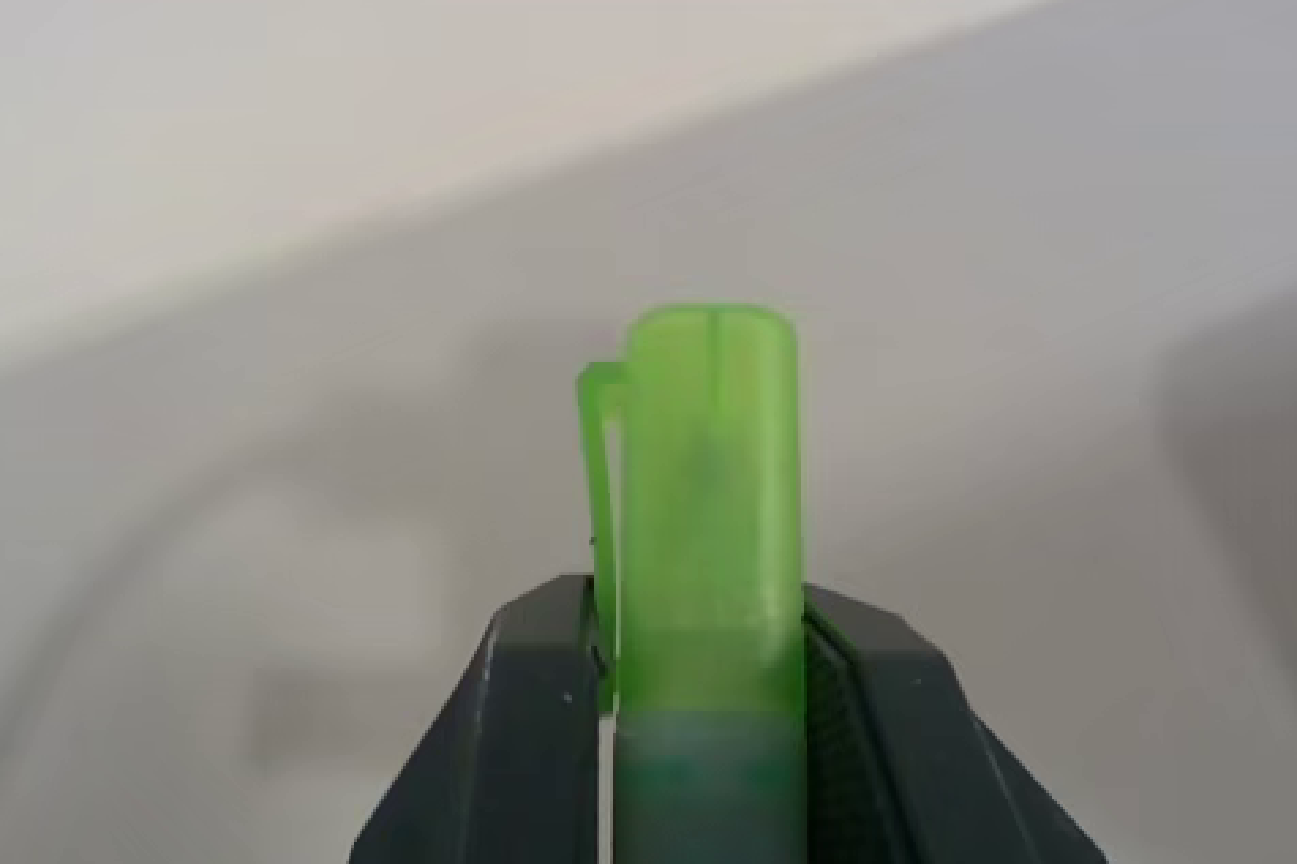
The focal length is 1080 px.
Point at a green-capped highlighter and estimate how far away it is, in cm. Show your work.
Pixel: (704, 584)
Edges: (617, 751), (802, 746)
Size in pixels = √((802 − 617)² + (751 − 746)²) = 185 px
Physical size ≈ 1.5 cm
Distance = focal length × physical size / size in pixels = 1080 × 1.5 / 185 = 8.8 cm
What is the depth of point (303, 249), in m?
0.246
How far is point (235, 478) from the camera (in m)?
0.211
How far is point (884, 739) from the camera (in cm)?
7.1
